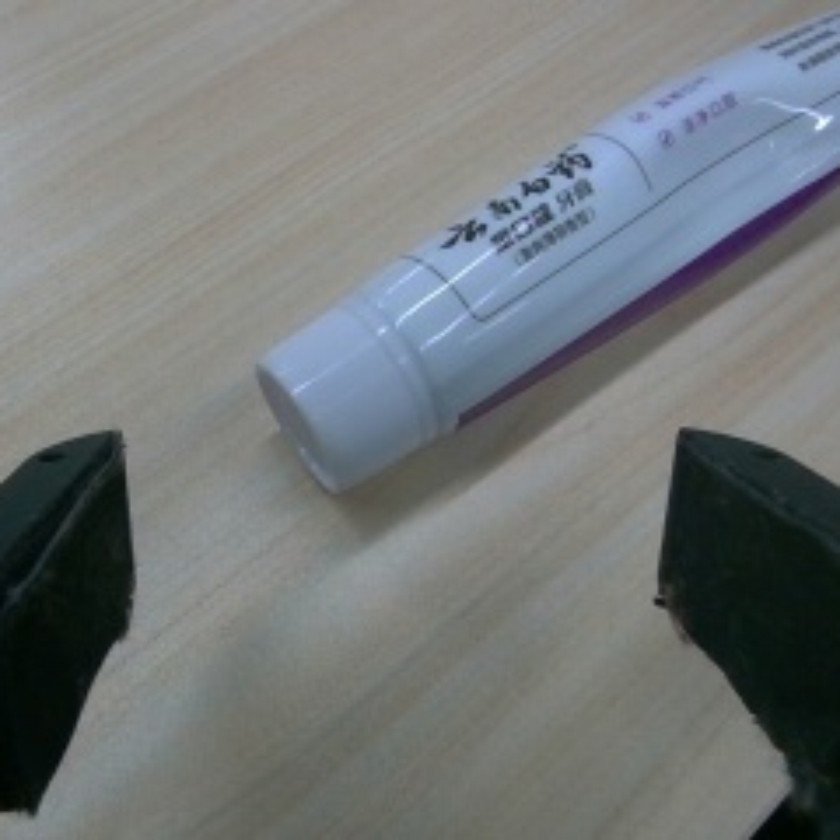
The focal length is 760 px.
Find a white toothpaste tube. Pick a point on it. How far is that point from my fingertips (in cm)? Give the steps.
Where the fingertips would meet: at (404, 470), depth ≈ 11.4 cm
White toothpaste tube: at (621, 222), depth ≈ 13.1 cm
Forward = object depth − fingertip depth = 13.1 − 11.4 = 1.7 cm
Right of the fingertips ≈ 3.9 cm
Down from the fingertips ≈ -4.2 cm
Distance = √(forward² + right² + down²) = √(1.7² + 3.9² + (-4.2)²) = 6.0 cm
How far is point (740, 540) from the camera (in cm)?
8.1
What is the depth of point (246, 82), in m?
0.19
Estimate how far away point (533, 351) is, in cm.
12.8
